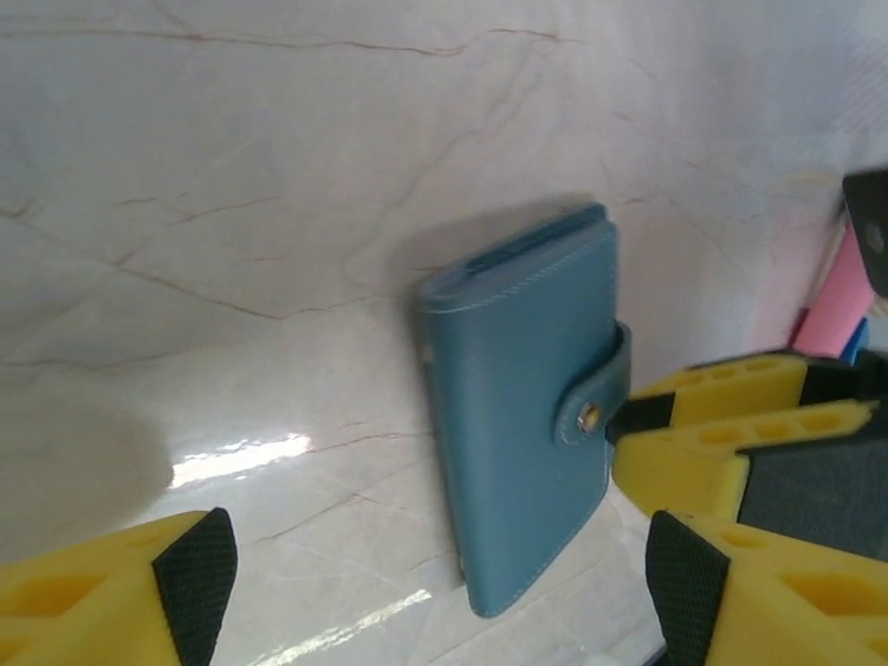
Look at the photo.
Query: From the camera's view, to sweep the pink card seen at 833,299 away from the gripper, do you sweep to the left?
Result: No.
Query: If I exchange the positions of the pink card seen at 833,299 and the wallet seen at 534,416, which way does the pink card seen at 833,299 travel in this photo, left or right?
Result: Left.
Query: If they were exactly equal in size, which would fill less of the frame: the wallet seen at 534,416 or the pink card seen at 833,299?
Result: The pink card.
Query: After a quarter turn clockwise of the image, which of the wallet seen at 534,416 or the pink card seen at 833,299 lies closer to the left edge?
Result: The wallet.
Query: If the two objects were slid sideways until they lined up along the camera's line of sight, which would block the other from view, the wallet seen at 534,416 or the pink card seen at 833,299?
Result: The wallet.
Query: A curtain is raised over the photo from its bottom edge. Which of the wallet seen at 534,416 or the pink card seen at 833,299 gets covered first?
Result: The wallet.
